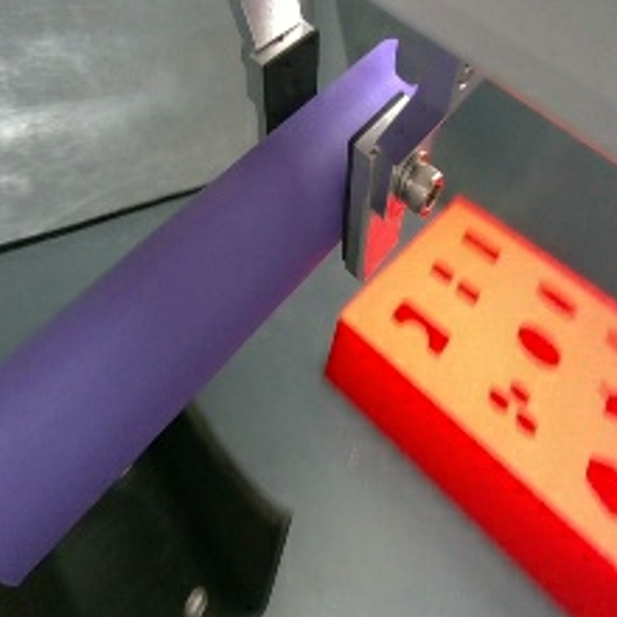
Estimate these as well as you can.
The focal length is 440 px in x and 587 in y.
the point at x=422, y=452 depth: 0.31 meters
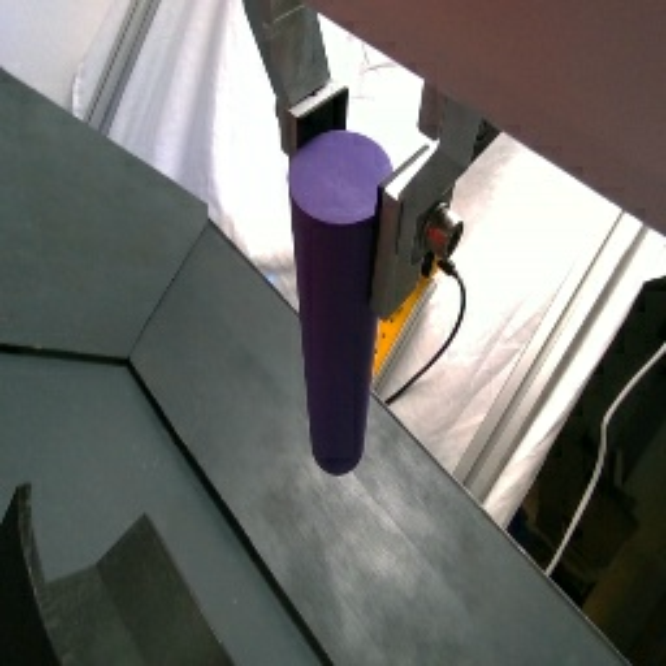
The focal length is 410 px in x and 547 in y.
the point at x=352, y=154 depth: 0.13 meters
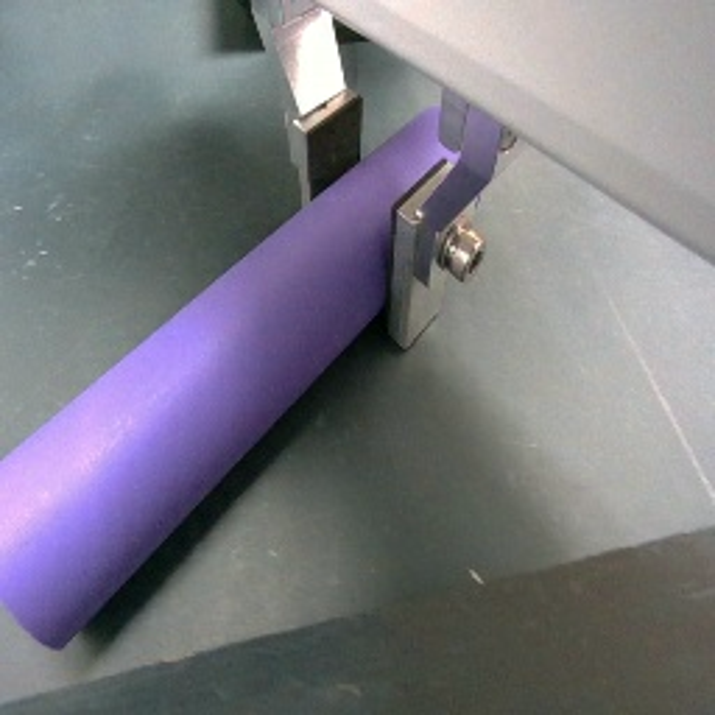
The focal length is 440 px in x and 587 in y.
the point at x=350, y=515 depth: 0.12 meters
